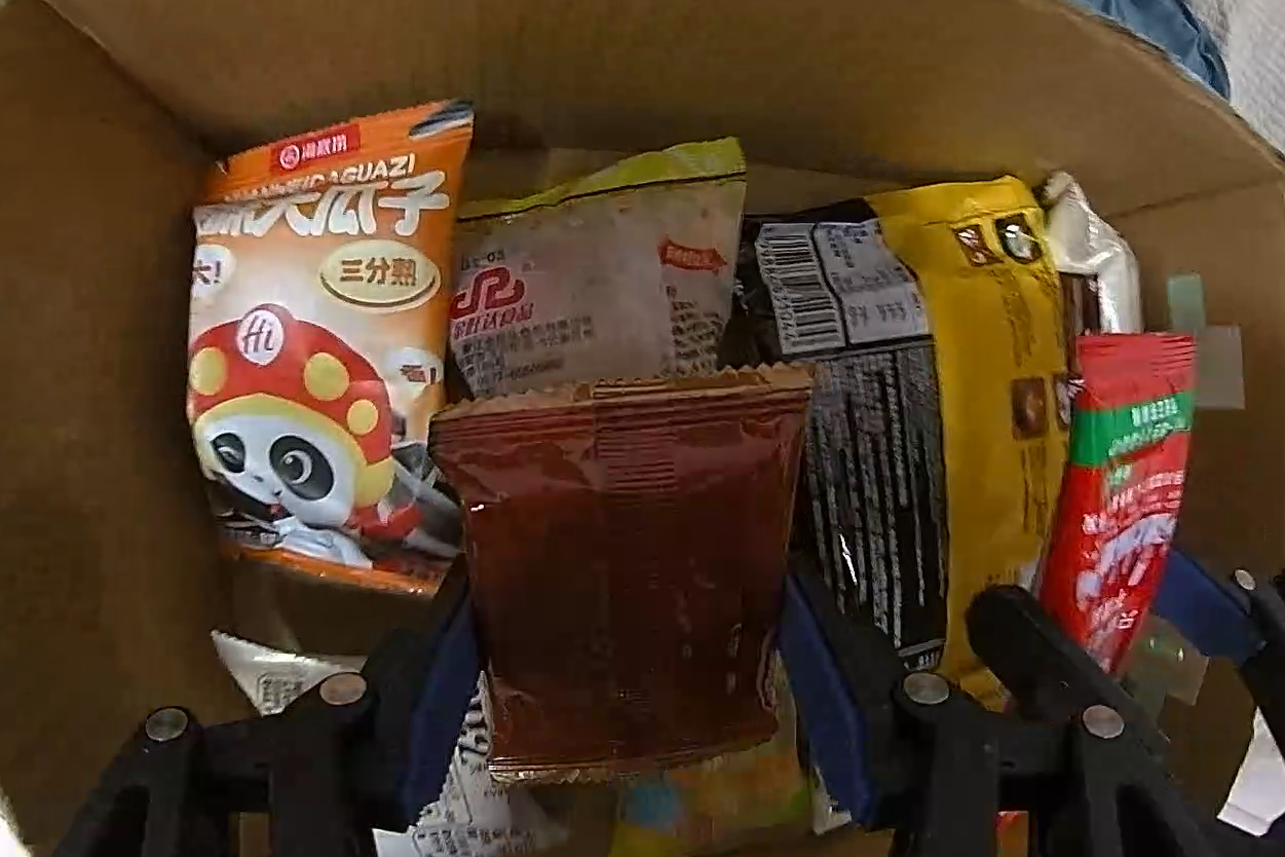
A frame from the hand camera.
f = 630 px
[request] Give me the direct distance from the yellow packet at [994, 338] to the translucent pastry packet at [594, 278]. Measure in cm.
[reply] roughly 11.4 centimetres
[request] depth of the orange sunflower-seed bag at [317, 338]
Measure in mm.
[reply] roughly 124 millimetres
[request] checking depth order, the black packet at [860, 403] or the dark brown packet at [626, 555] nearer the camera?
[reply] the dark brown packet
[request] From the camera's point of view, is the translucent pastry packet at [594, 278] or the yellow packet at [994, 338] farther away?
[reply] the yellow packet
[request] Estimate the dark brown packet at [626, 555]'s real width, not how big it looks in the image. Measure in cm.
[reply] roughly 5.5 centimetres
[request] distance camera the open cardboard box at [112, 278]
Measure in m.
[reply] roughly 0.100 metres
